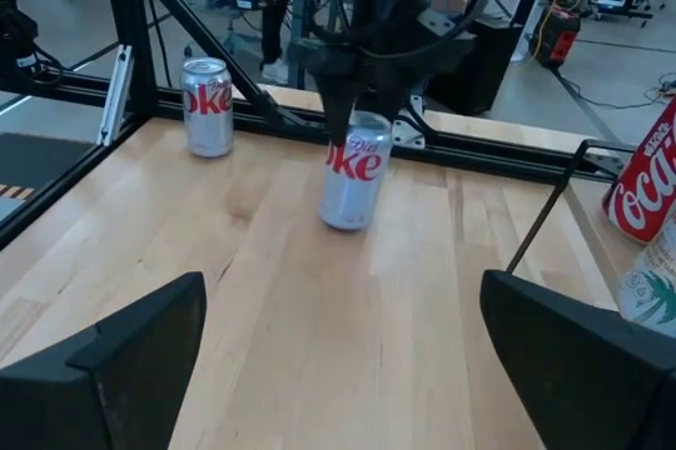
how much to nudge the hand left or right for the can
44 mm to the right

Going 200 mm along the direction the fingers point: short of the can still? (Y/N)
Y

